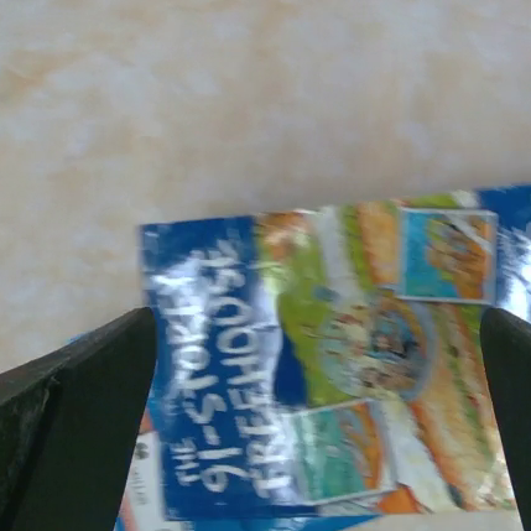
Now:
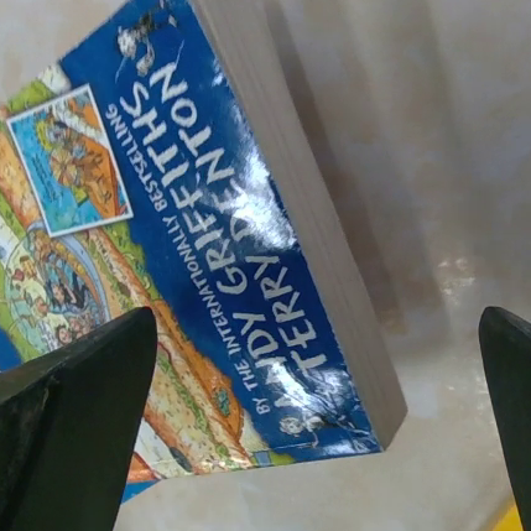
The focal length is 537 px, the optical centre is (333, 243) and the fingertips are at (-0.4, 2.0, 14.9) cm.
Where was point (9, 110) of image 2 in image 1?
[408, 203]
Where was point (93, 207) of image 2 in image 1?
[454, 288]
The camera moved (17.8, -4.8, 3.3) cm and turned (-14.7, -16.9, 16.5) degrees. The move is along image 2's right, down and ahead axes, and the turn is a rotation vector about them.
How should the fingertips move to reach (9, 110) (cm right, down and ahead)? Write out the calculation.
In image 1: (408, 203)
Lens distortion: small
Corrected for the turn = (408, 203) rotated by (14.7, 16.9, -16.5) degrees = (551, 0)
Parallax in x = 551 - 9 = 542 px
Pixels from centre = 551 - 333 = 218 px
Depth = (focal length × move right - pixels from centre × move ahead) / parallax = (537 × 17.8 - 218 × 3.3) / 542 = (9558.6 - 719.4) / 542 = 8839.2 / 542 = 16.3 cm
Right of the camera ≈ -10.0 cm
Down from the camera ≈ -4.1 cm
From the fingertips = (right, down, depth) - fingertips = (-10.0, -4.1, 16.3) - (-0.4, 2.0, 14.9) = (-9.6, -6.1, 1.4) cm
Between the fingers? no
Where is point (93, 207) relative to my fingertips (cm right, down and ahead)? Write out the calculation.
In image 1: (454, 288)
Lens distortion: small
Corrected for the turn = (454, 288) rotated by (14.7, 16.9, -16.5) degrees = (629, 80)
Parallax in x = 629 - 93 = 536 px
Pixels from centre = 629 - 333 = 296 px
Depth = (focal length × move right - pixels from centre × move ahead) / parallax = (537 × 17.8 - 296 × 3.3) / 536 = (9558.6 - 976.8) / 536 = 8581.8 / 536 = 16.0 cm
Right of the camera = (x - centre x) × depth / focal length = (93 - 333) × 16.0 / 537 = -7.2 cm
Down from the camera = (y - centre y) × depth / focal length = (207 - 243) × 16.0 / 537 = -1.1 cm
From the fingertips = (right, down, depth) - fingertips = (-7.2, -1.1, 16.0) - (-0.4, 2.0, 14.9) = (-6.8, -3.1, 1.1) cm
Between the fingers? no
